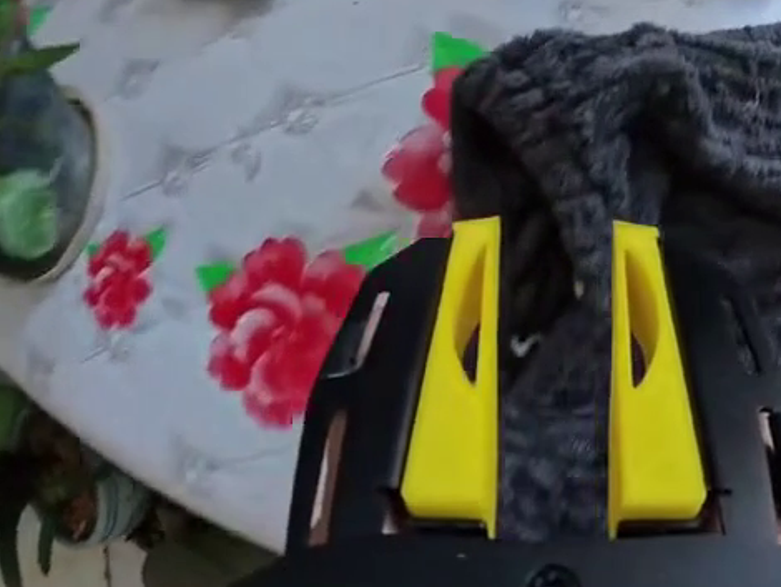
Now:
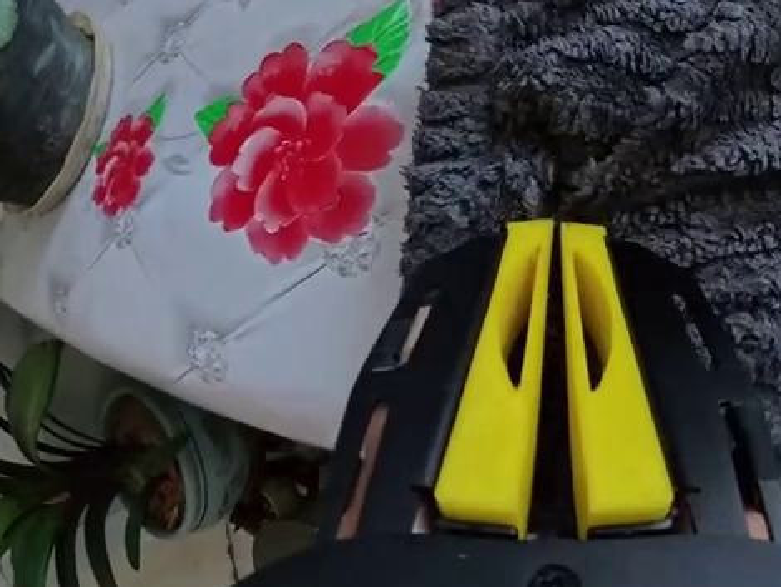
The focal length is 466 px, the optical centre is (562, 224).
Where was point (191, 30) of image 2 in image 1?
[195, 176]
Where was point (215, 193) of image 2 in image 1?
[213, 351]
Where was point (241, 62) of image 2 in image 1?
[243, 235]
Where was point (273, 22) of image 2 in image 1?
[276, 206]
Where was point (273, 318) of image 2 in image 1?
[260, 467]
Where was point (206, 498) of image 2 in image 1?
[115, 518]
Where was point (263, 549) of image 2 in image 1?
[157, 571]
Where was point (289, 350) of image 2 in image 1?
[272, 492]
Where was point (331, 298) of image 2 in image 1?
hidden
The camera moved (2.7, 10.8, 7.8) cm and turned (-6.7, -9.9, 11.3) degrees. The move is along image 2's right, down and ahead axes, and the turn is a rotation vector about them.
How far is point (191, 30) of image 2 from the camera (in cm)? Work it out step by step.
Same point in image 1: (195, 176)
Lens distortion: too large to triangulate
Depth by eye ≈ 24.1 cm
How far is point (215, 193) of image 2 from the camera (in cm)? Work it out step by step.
Same point in image 1: (213, 351)
Lens distortion: too large to triangulate
Depth by eye ≈ 21.9 cm
